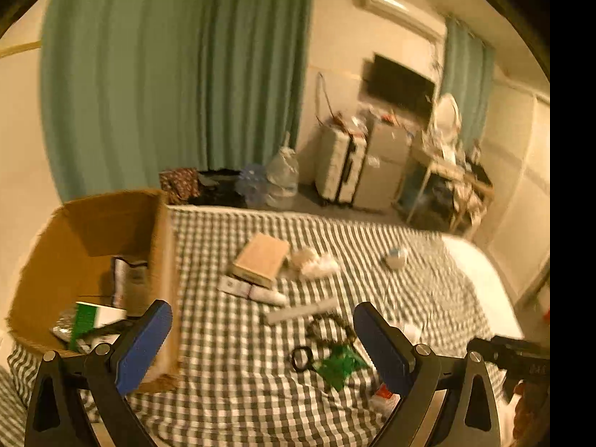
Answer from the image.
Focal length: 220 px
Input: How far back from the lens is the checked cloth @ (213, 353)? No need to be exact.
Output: 26 centimetres
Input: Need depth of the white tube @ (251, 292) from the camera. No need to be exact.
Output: 34 centimetres
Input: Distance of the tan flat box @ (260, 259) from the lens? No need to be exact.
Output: 37 centimetres
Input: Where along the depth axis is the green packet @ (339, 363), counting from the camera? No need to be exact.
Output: 26 centimetres
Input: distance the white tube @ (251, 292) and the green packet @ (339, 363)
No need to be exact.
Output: 18 centimetres
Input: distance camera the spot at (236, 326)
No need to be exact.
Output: 30 centimetres
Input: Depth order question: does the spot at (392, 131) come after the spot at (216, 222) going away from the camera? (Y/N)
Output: Y
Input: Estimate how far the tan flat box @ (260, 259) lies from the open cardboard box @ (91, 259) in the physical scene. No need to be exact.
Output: 34 centimetres
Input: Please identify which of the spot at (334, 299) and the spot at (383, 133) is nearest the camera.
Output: The spot at (334, 299)
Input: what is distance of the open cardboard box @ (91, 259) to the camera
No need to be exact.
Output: 32 centimetres
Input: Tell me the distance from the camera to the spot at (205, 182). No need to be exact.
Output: 163 centimetres
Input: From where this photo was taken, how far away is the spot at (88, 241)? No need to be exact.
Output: 31 centimetres
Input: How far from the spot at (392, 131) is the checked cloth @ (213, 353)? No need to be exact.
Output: 169 centimetres
